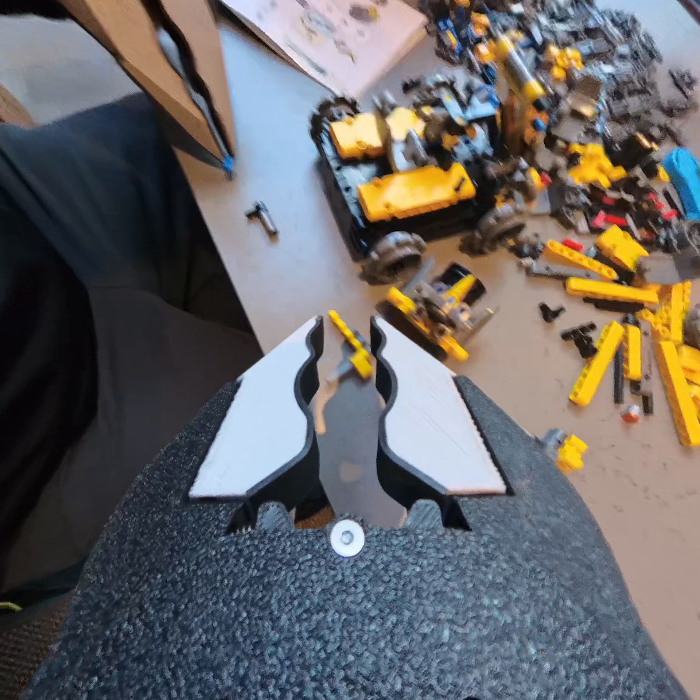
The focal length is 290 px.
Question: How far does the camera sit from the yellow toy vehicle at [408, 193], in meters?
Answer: 0.180 m

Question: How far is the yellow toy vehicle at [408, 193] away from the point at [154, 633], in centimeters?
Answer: 20.5 cm

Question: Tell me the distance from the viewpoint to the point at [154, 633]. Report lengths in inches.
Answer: 1.6 in

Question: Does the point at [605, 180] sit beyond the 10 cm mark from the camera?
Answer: Yes

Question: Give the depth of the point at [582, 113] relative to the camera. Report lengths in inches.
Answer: 9.9 in

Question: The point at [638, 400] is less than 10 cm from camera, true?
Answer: No

